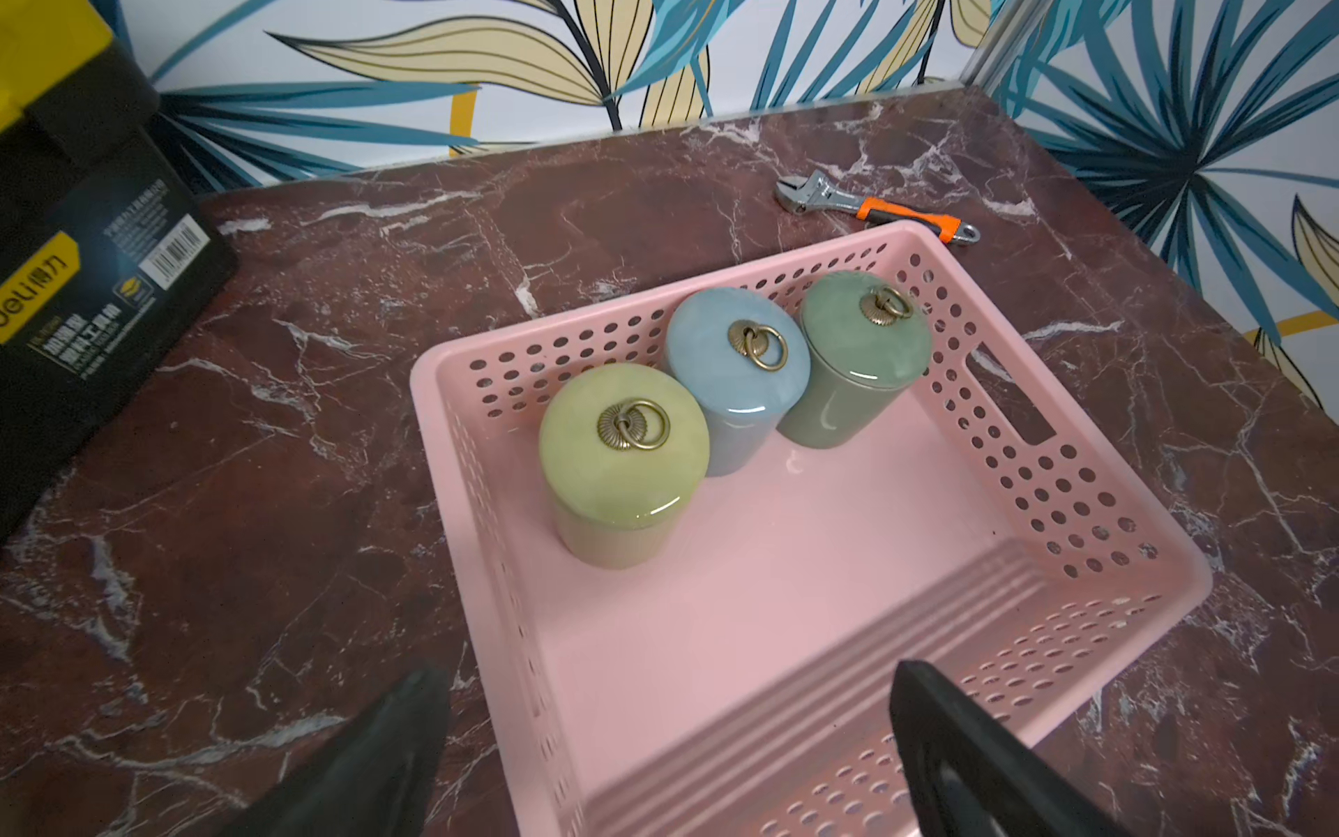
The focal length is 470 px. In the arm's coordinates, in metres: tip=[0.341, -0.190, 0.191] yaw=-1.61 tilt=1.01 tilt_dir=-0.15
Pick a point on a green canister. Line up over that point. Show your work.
Green canister: at (625, 446)
Where the gripper would land: (610, 698)
Offset right in the image ≈ -0.005 m (measured in the arm's xy plane; from this camera angle, the point appears right of the landing spot)
Offset up in the image ≈ 0.088 m
Image right, in the arm's axes = (cos(yaw), sin(yaw)) = (cos(-1.61), sin(-1.61)) = (-0.039, -0.999)
Image up, in the arm's axes = (-sin(yaw), cos(yaw)) = (0.999, -0.039)
Move = offset right × image right + offset up × image up = -0.005 × (-0.039, -0.999) + 0.088 × (0.999, -0.039) = (0.088, 0.002) m
Target = tip + move = (0.341, -0.190) + (0.088, 0.002) = (0.429, -0.188) m
Length of the move = √(0.088² + 0.002²) = 0.088 m
Lined up already (within 0.02 m)? 0.088 ≥ 0.02, so no
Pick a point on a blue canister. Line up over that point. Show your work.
Blue canister: at (736, 353)
Where the gripper would land: (610, 698)
Offset right in the image ≈ 0.048 m
Offset up in the image ≈ 0.142 m
Image right, in the arm's axes = (cos(yaw), sin(yaw)) = (cos(-1.61), sin(-1.61)) = (-0.039, -0.999)
Image up, in the arm's axes = (-sin(yaw), cos(yaw)) = (0.999, -0.039)
Move = offset right × image right + offset up × image up = 0.048 × (-0.039, -0.999) + 0.142 × (0.999, -0.039) = (0.140, -0.053) m
Target = tip + move = (0.341, -0.190) + (0.140, -0.053) = (0.481, -0.243) m
Length of the move = √(0.140² + (-0.053)²) = 0.150 m
Lined up already (within 0.02 m)? 0.150 ≥ 0.02, so no
